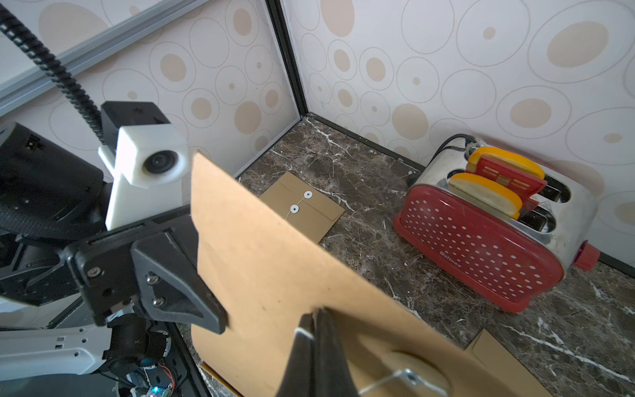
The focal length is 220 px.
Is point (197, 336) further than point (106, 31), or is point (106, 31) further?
point (106, 31)

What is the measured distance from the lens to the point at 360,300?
0.085 meters

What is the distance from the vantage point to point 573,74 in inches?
13.40

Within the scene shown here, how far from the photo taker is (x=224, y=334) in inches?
6.53

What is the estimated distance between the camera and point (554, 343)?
397mm

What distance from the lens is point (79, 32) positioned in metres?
0.422

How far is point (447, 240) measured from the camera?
0.418m

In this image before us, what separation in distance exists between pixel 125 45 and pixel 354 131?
63.7cm

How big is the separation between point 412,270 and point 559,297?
0.266m

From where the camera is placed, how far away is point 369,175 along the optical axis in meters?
0.664

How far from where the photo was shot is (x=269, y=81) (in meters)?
0.762

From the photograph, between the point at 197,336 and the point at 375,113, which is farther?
the point at 375,113

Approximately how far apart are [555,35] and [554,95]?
3.50 inches

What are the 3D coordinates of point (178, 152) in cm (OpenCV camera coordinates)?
(-9.0, -2.7, 14.4)

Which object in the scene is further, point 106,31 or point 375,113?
point 375,113

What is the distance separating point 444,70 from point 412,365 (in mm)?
540

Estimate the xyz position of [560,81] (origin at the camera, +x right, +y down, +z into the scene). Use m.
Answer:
(0.391, -0.174, 0.355)

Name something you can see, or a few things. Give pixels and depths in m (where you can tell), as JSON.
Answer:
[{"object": "thin white string", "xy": [304, 332]}, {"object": "red toaster", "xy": [480, 241], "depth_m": 0.361}]
